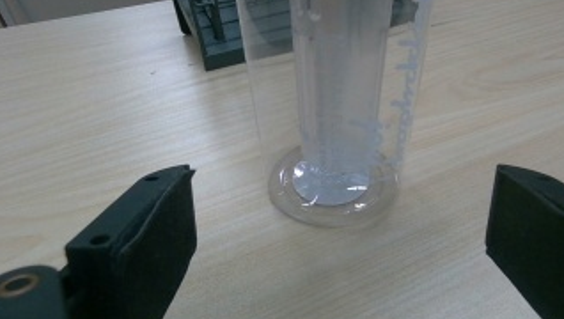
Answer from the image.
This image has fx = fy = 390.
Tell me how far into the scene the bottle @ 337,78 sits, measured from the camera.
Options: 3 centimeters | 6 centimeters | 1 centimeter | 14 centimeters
14 centimeters
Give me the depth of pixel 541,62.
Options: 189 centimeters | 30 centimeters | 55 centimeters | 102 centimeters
30 centimeters
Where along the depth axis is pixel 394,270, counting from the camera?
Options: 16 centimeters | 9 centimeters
16 centimeters
